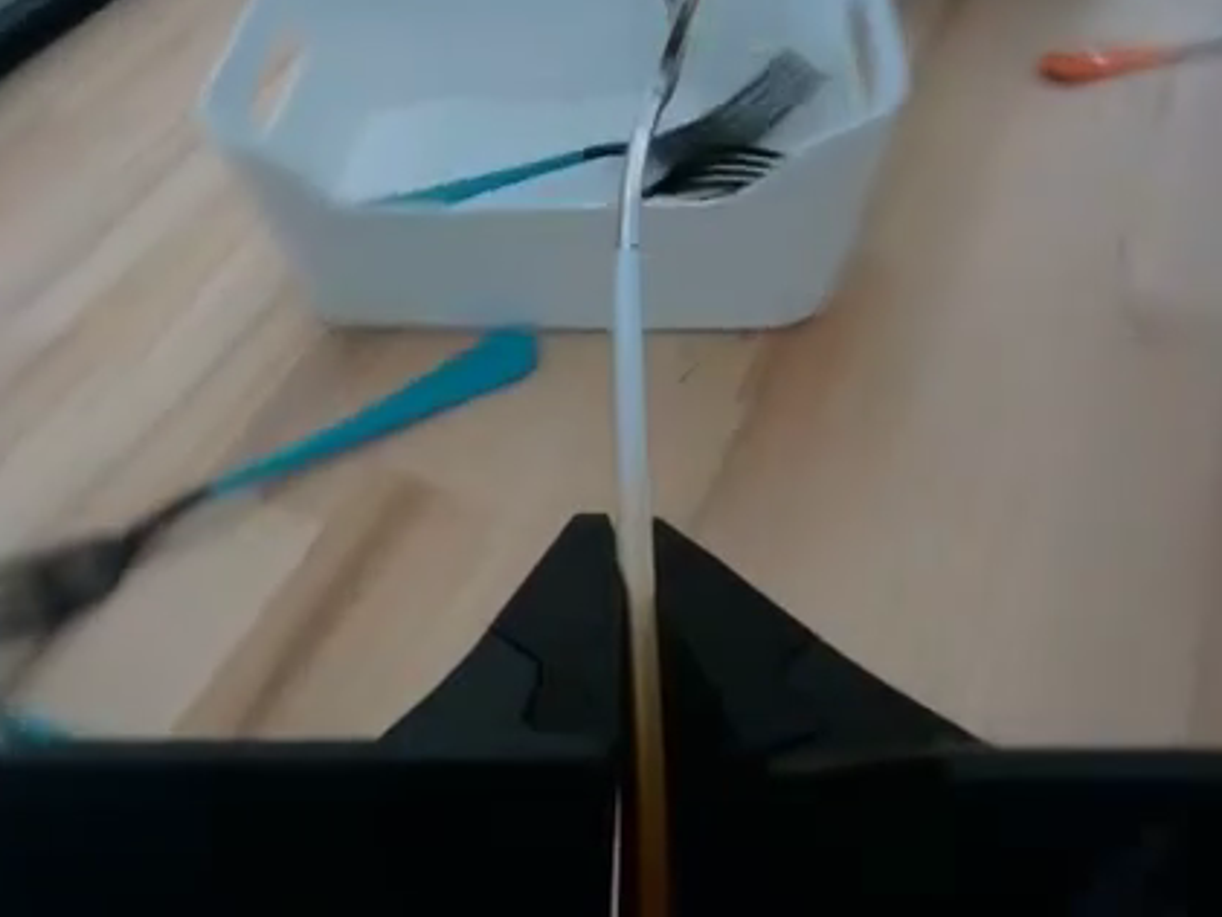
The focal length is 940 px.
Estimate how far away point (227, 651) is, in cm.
24.9
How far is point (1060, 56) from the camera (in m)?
0.372
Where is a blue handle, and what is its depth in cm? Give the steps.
Position in the image: (494, 364)
Endpoints: (239, 489), (534, 341)
Size in the image = √((534 - 239)² + (489 - 341)²) = 330 px
Real size ≈ 10.2 cm
Depth = focal length · real size / size in the image = 940 · 10.2 / 330 = 29.1 cm
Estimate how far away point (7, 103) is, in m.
0.427
